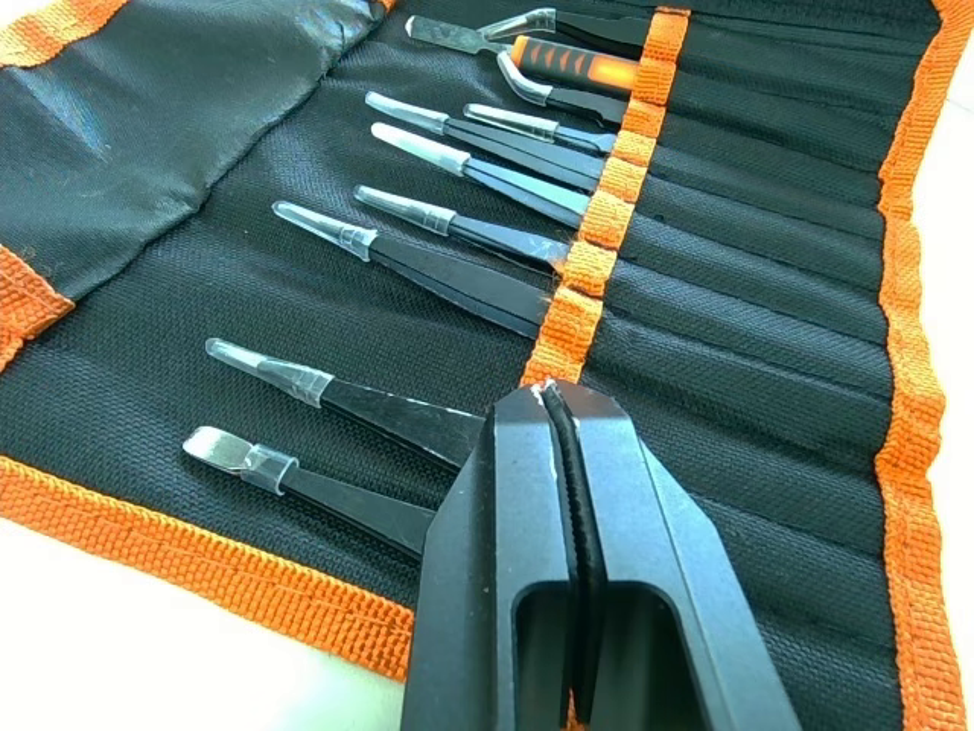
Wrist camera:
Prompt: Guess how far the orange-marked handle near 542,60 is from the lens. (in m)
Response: 0.176 meters.

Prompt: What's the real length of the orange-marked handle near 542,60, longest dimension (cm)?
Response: I'd say 3.7 centimeters.

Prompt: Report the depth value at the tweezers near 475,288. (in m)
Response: Roughly 0.129 meters from the viewpoint.

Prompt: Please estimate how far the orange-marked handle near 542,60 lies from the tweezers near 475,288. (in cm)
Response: The distance is about 8.9 centimeters.

